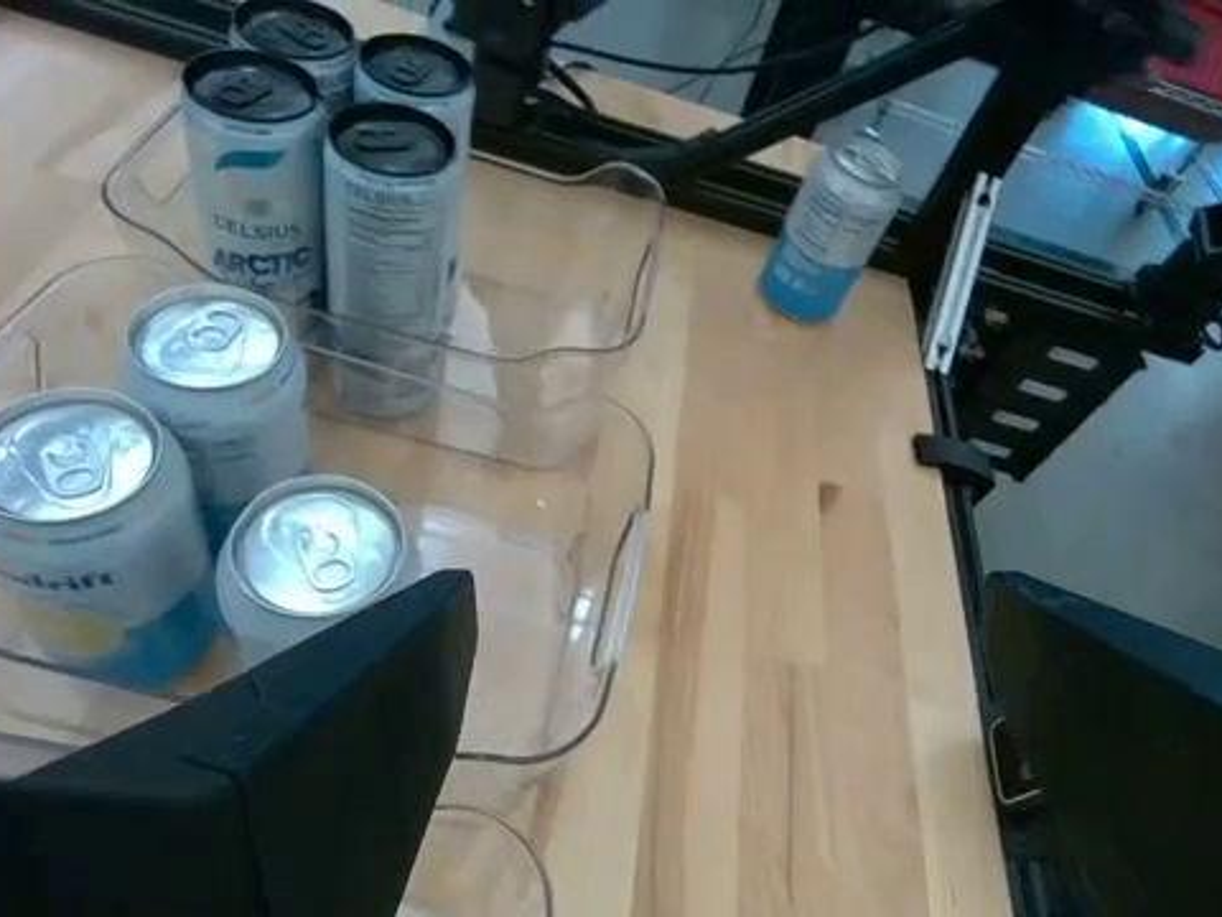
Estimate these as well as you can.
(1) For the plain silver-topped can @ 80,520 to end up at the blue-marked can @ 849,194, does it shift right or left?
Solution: right
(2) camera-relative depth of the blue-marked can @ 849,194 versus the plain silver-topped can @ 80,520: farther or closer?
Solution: farther
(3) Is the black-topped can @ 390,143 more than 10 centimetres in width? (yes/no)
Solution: no
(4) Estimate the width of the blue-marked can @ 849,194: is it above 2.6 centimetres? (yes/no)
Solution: yes
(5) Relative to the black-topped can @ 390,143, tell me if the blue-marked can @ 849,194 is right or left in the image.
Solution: right
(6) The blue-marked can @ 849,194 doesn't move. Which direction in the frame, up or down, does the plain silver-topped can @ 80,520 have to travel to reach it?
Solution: up
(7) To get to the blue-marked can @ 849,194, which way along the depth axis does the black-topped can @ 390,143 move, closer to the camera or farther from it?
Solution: farther
